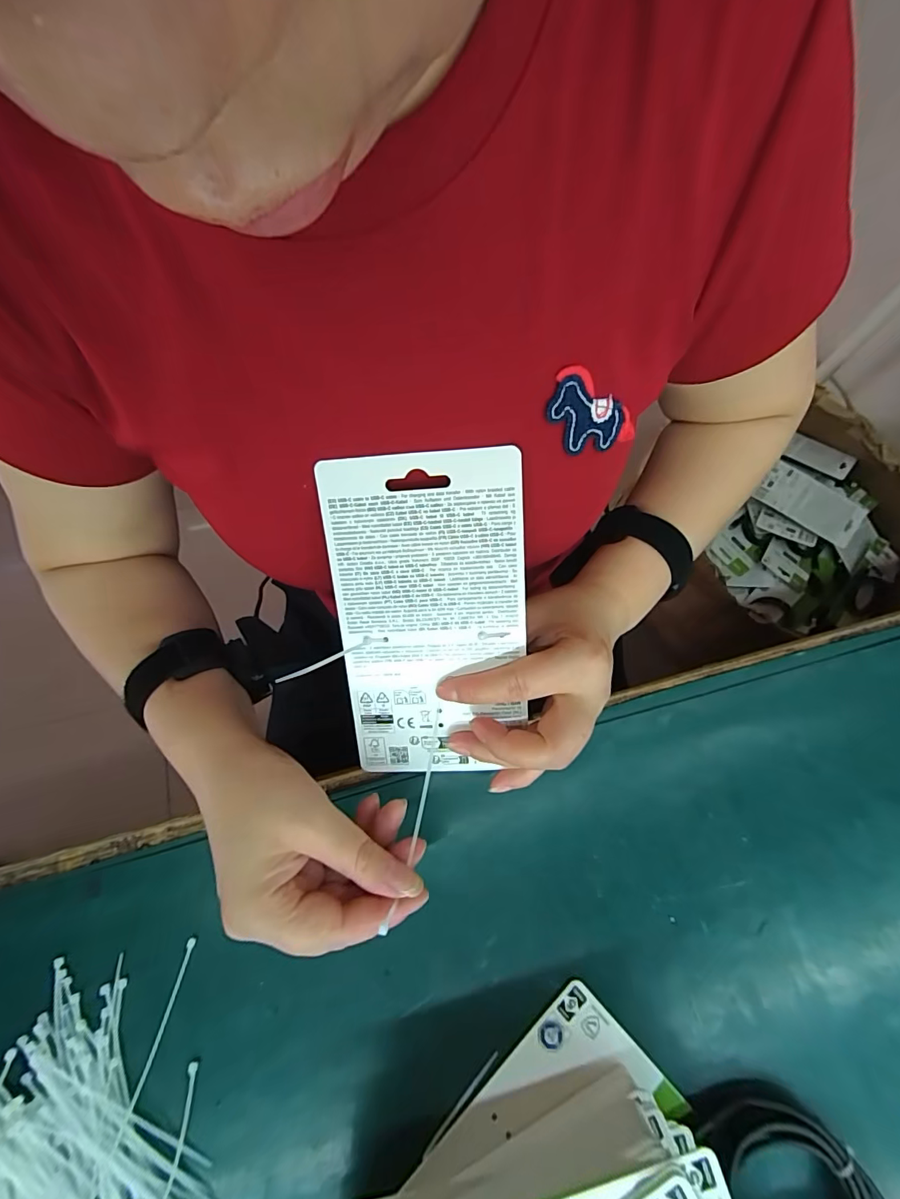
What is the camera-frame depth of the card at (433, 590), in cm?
24.2
